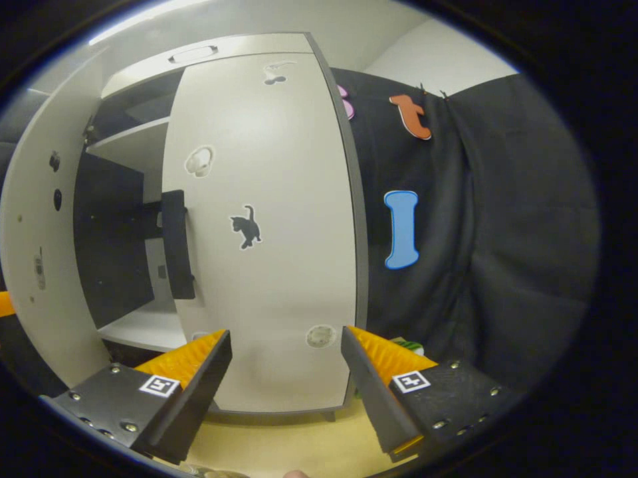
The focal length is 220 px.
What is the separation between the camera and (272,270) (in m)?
0.258

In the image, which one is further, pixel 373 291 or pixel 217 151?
pixel 373 291

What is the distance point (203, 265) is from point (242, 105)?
269 mm

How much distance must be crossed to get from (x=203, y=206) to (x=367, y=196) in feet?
1.661

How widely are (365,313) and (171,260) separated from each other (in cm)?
26.8

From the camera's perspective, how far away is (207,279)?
0.799 feet

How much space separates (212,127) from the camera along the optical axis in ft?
0.762

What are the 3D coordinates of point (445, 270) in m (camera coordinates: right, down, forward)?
(0.506, 0.133, 0.720)

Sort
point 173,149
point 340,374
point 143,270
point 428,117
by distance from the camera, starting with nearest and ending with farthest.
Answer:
1. point 173,149
2. point 340,374
3. point 143,270
4. point 428,117

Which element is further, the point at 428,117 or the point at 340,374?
the point at 428,117

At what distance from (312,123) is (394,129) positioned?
54.0 cm

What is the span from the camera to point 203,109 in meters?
0.227

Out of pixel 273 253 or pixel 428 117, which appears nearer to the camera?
pixel 273 253

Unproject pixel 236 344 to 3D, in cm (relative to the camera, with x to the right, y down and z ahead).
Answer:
(-11.4, 17.7, 25.7)

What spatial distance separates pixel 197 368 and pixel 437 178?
879mm

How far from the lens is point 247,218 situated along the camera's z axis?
0.249m

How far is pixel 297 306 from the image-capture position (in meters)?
0.267

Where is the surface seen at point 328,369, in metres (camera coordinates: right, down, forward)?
(0.026, 0.239, 0.284)

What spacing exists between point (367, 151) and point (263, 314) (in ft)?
2.006

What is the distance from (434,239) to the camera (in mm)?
702

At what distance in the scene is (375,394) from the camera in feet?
0.229

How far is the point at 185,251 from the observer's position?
201 millimetres

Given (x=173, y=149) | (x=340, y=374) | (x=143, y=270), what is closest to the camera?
(x=173, y=149)
